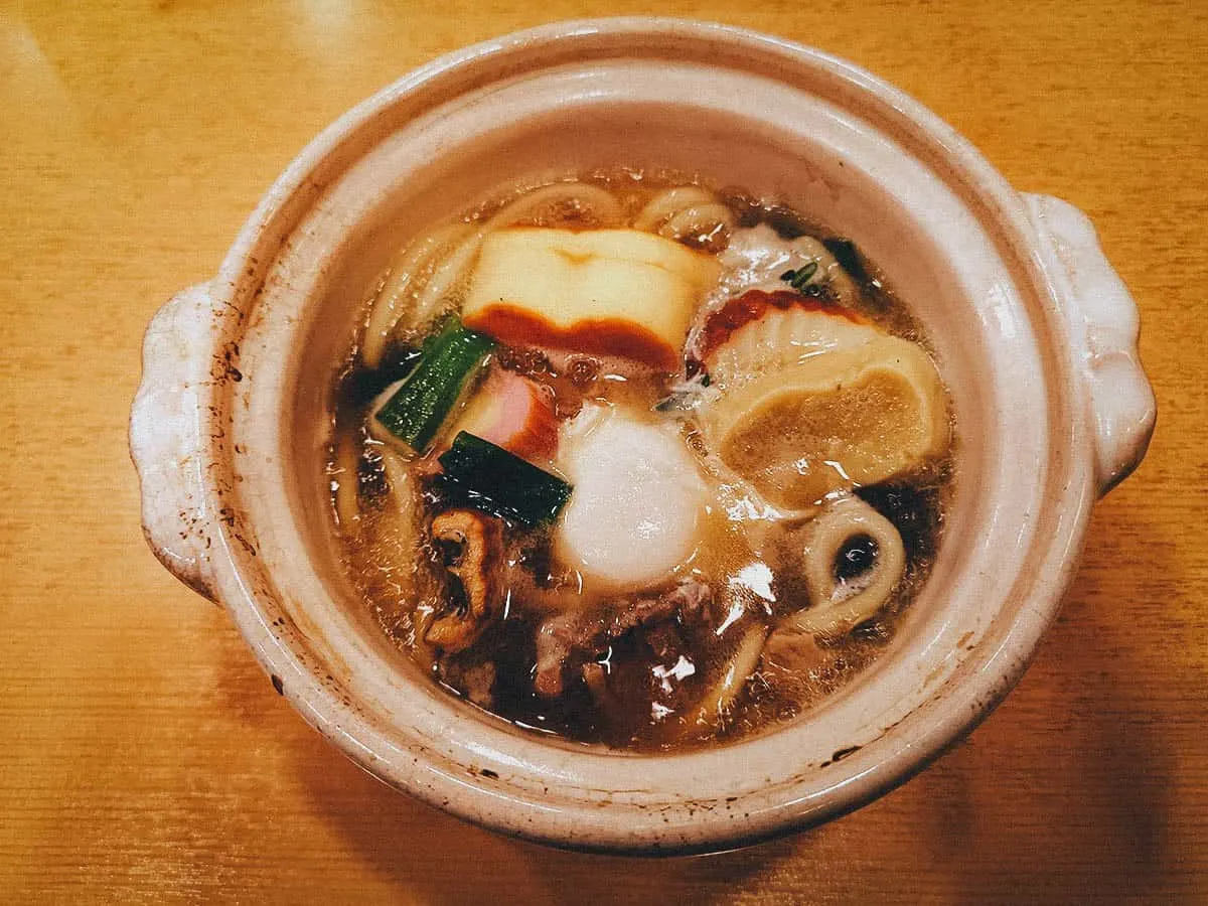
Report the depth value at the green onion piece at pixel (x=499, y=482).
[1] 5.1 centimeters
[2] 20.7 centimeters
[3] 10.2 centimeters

[2] 20.7 centimeters

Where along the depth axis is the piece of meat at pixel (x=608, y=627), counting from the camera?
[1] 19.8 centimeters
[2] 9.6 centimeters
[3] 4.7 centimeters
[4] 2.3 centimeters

[1] 19.8 centimeters

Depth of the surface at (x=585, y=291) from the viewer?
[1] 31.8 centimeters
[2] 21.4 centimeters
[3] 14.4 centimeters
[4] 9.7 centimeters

[2] 21.4 centimeters

